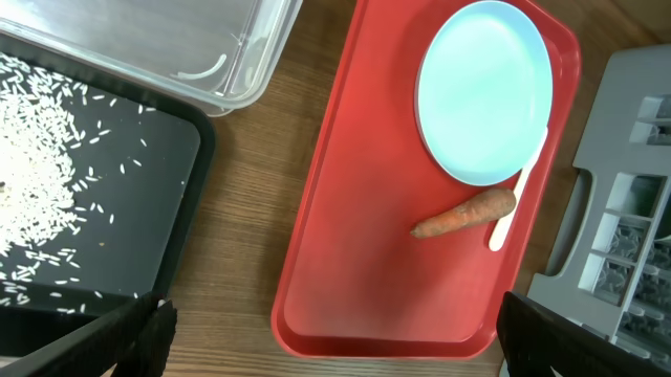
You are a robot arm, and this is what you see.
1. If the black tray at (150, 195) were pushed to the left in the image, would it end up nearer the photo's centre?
no
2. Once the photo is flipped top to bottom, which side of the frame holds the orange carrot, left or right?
right
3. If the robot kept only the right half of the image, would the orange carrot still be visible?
yes
